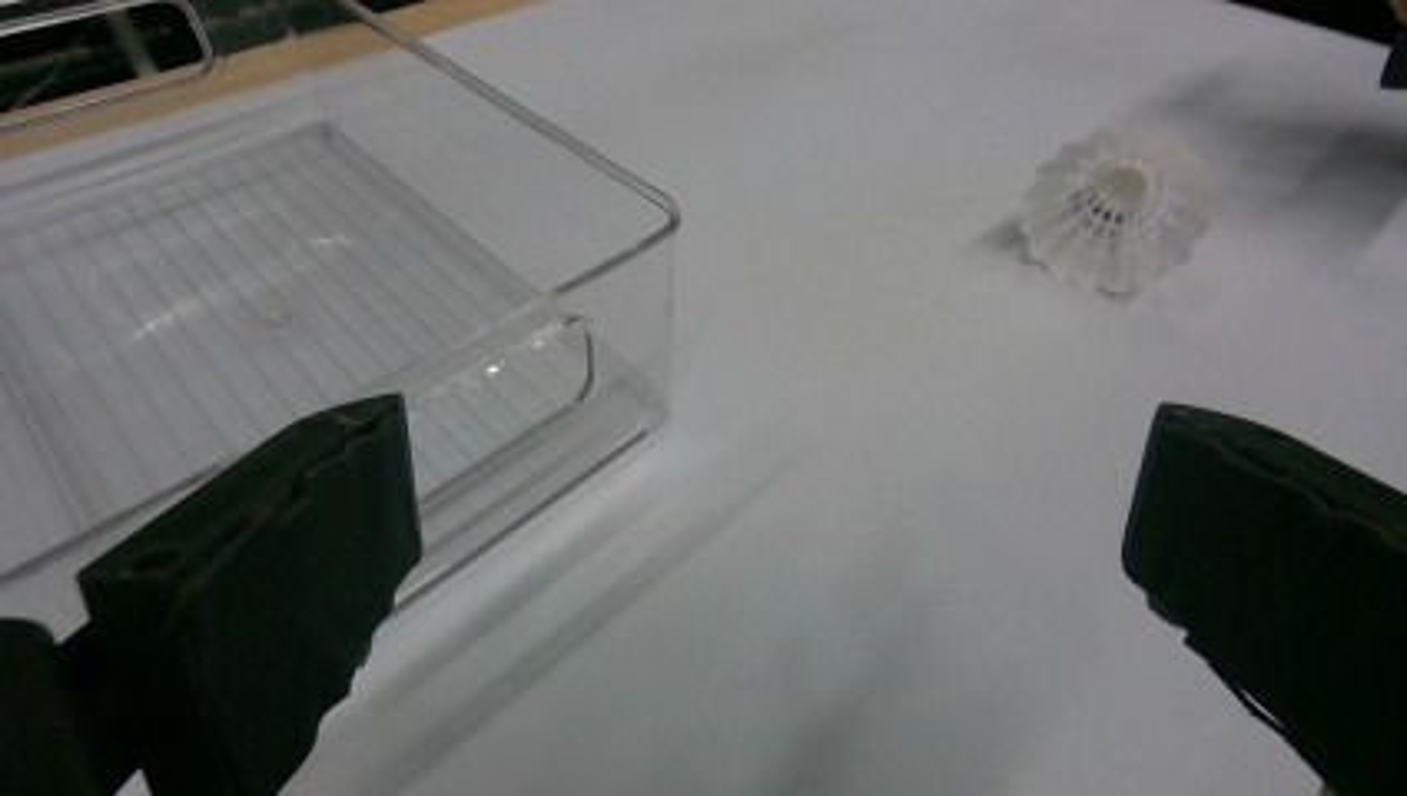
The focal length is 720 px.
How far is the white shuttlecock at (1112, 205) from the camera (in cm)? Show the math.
True size ≈ 6.4 cm
Opposite edges: (1047, 165), (1191, 255)
Size in pixels = √((1191 - 1047)² + (255 - 165)²) = 170 px
Depth = focal length × true size / size in pixels = 720 × 6.4 / 170 = 27.1 cm
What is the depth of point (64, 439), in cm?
21.8
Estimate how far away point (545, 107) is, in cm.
36.1
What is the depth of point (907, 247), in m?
0.305
